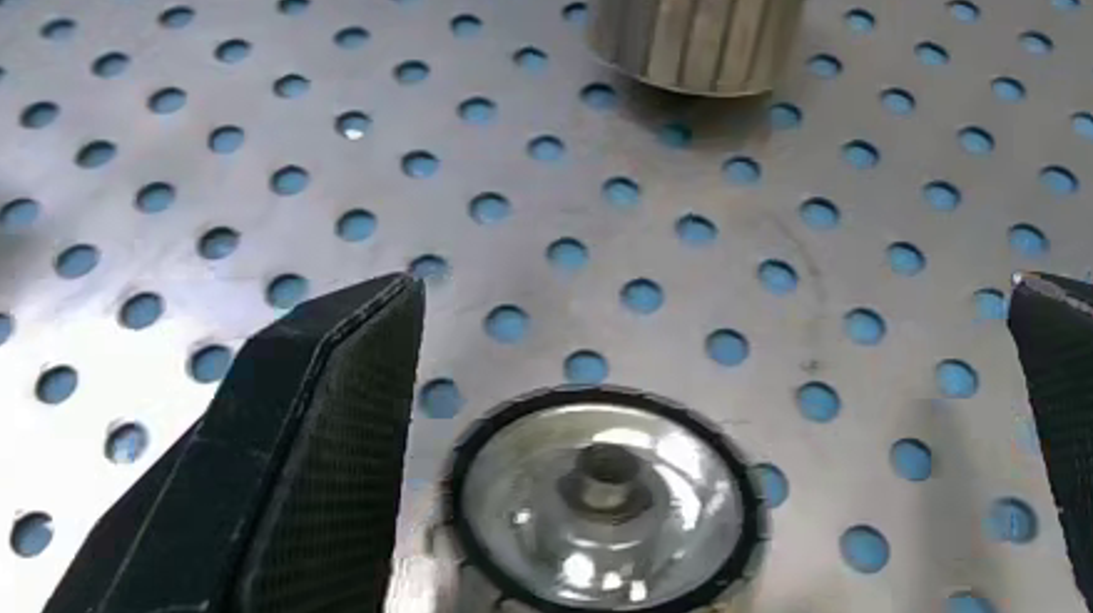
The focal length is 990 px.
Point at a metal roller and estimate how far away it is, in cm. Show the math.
Pixel: (603, 517)
Edge pixels: (456, 576), (755, 576)
Size in pixels = 755 - 456 = 299 px
Physical size ≈ 3.0 cm
Depth = focal length * physical size / size in pixels = 990 * 3.0 / 299 = 9.9 cm
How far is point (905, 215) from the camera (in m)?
0.164
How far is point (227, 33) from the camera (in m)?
0.186
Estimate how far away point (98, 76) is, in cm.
17.8
